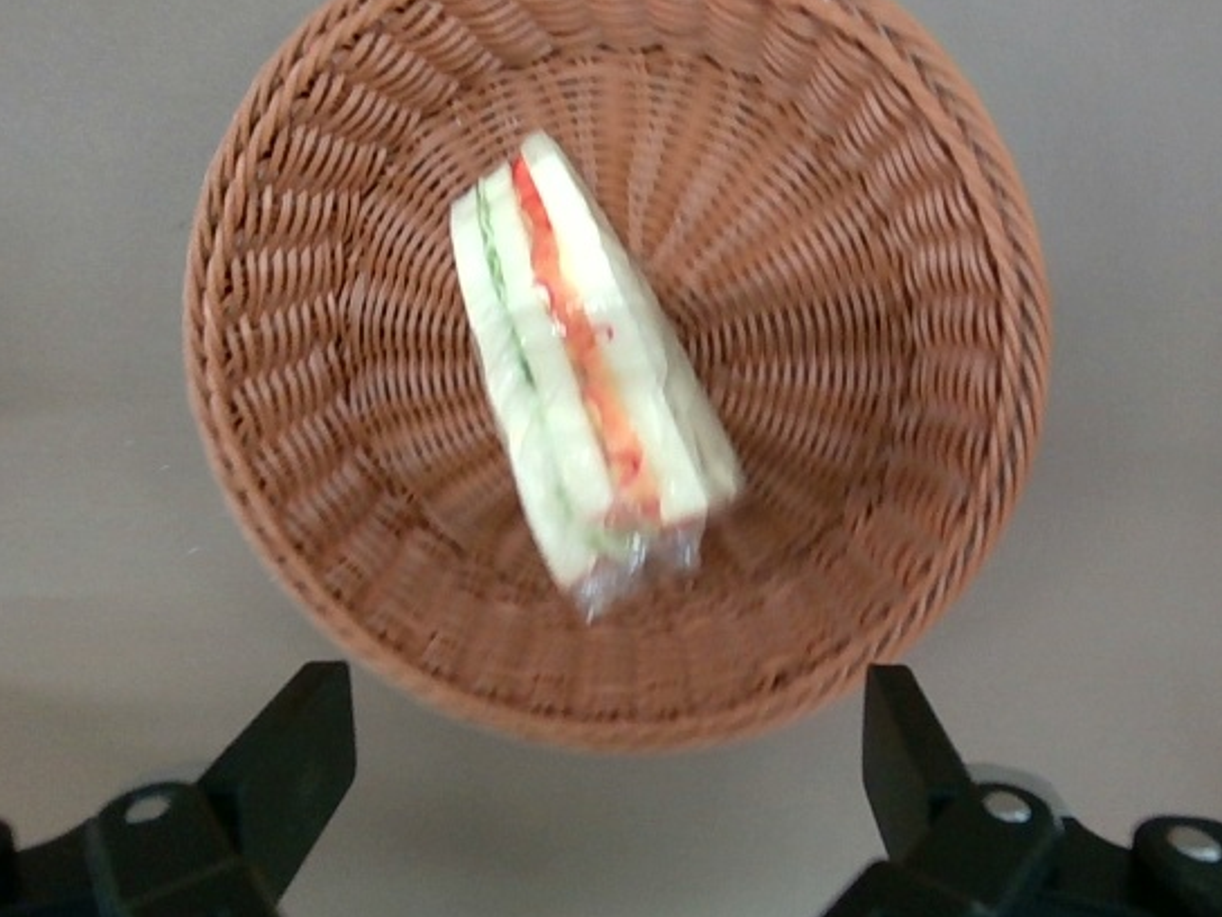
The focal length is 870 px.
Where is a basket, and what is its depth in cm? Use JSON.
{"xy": [787, 151], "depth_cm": 31.4}
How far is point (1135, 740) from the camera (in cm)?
38.6
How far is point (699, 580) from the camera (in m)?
0.36
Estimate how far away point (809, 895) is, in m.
0.41
